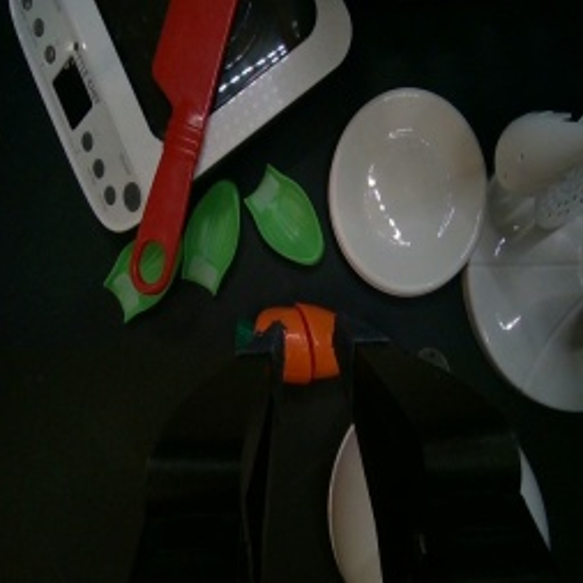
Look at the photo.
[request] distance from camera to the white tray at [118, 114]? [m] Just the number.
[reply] 0.227
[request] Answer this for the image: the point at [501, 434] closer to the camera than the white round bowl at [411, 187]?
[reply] yes
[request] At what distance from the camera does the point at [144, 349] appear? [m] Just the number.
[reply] 0.254
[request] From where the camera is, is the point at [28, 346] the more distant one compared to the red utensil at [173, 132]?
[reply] yes
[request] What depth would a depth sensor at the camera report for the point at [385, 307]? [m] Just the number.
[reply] 0.236
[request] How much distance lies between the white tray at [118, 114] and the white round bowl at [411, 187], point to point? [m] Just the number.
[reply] 0.188
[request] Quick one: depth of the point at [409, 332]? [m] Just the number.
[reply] 0.235
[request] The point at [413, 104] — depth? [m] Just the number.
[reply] 0.225
